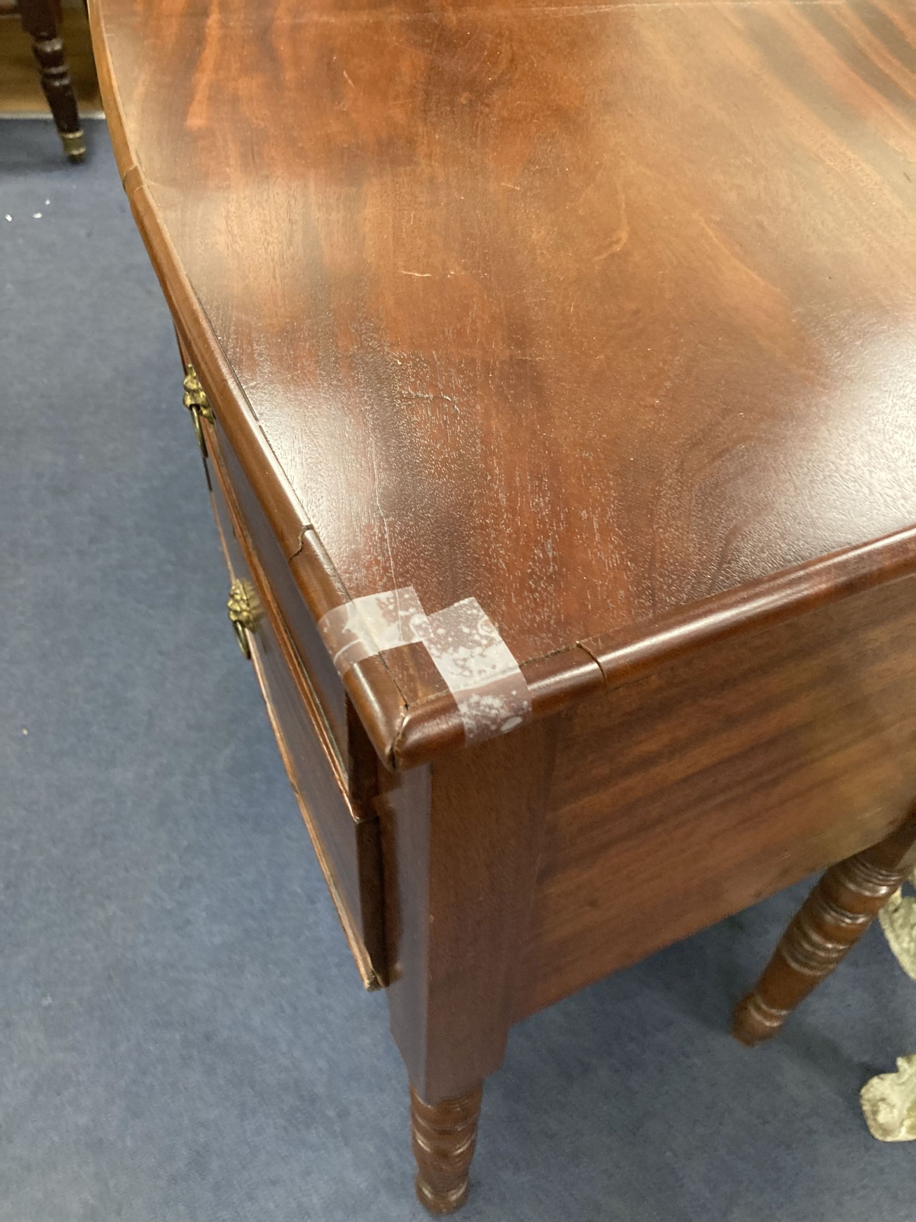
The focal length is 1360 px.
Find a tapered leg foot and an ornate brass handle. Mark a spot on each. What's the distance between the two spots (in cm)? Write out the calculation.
Tapered leg foot: at (444, 1149), depth ≈ 100.7 cm
Ornate brass handle: at (197, 405), depth ≈ 94.9 cm
Offset in the image plane ≈ 56.7 cm
Depth offset = 100.7 - 94.9 = 5.8 cm
Distance = √(offset in the image plane² + depth offset²) = √(56.7² + 5.8²) = 57.0 cm
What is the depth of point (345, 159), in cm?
87.4
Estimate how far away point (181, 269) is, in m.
0.788
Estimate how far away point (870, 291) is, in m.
0.792
